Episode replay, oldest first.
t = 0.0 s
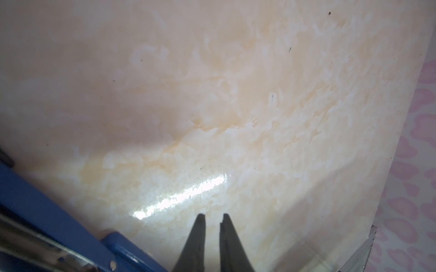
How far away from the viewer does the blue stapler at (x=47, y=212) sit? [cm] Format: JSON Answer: {"estimate_cm": 8.3}
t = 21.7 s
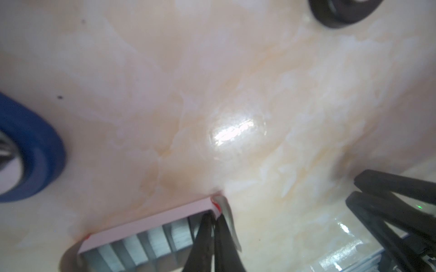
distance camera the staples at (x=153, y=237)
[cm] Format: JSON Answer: {"estimate_cm": 8.3}
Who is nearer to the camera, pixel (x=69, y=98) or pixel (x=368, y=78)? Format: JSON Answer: {"estimate": "pixel (x=69, y=98)"}
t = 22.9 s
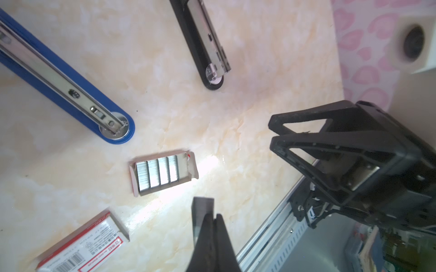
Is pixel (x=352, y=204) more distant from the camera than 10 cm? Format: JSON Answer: {"estimate": true}
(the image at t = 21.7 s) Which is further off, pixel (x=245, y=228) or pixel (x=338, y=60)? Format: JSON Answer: {"estimate": "pixel (x=245, y=228)"}
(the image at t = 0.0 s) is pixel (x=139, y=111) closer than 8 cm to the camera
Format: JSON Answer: {"estimate": false}
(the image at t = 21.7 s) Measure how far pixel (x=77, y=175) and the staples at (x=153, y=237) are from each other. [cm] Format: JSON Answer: {"estimate_cm": 4.7}
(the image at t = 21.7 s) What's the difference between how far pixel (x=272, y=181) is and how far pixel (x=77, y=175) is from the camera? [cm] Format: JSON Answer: {"estimate_cm": 3.3}
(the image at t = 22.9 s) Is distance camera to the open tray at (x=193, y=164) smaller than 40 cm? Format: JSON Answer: {"estimate": true}
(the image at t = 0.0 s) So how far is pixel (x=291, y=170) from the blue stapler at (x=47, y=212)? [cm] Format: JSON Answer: {"estimate_cm": 23.6}
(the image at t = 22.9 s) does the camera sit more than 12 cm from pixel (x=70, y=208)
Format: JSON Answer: {"estimate": true}
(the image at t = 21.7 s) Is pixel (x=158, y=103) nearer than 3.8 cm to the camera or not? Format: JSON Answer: {"estimate": false}
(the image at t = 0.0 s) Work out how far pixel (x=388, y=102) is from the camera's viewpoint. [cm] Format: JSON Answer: {"estimate_cm": 30.4}
